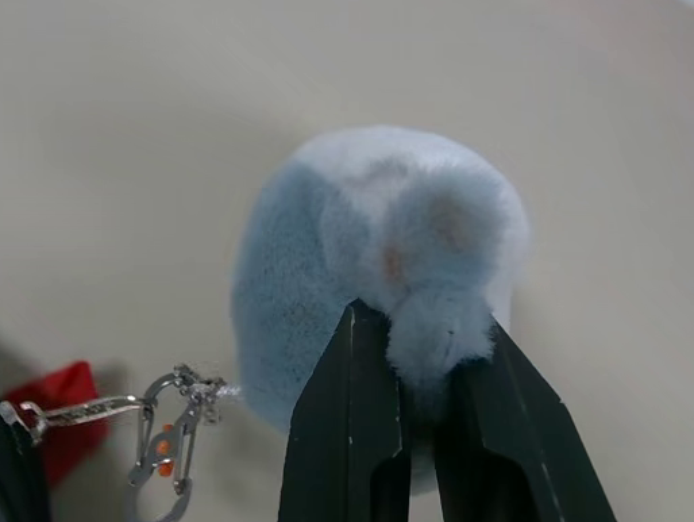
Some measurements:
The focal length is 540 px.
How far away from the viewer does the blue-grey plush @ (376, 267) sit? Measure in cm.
7.8 centimetres

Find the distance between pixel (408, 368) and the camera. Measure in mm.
69 millimetres

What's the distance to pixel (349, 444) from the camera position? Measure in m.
0.062 metres

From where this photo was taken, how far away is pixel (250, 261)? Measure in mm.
113 millimetres

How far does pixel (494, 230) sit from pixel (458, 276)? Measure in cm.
0.8 centimetres

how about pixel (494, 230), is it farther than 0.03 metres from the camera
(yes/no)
yes

